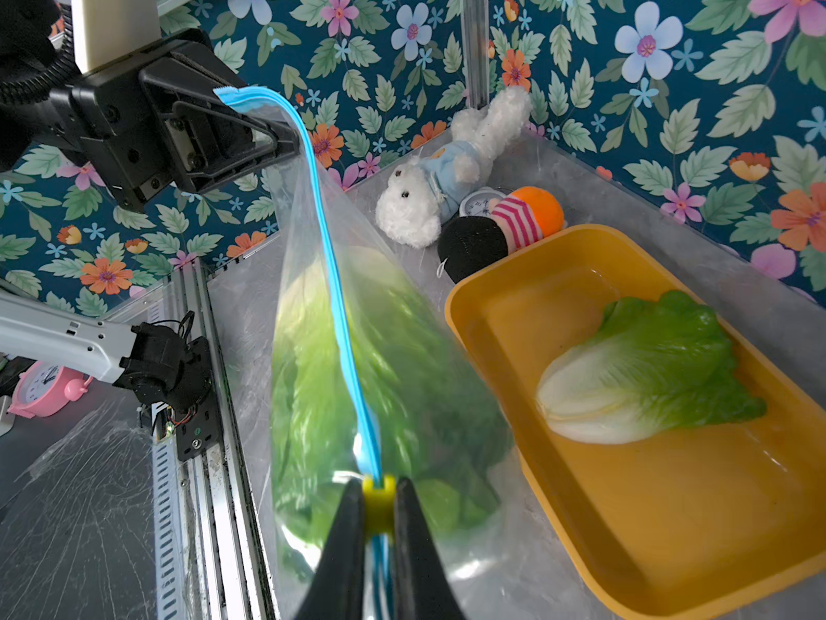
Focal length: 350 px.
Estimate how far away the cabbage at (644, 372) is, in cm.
35.5
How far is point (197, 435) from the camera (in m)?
0.54
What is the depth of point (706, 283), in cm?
45.4
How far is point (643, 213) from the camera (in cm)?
52.7
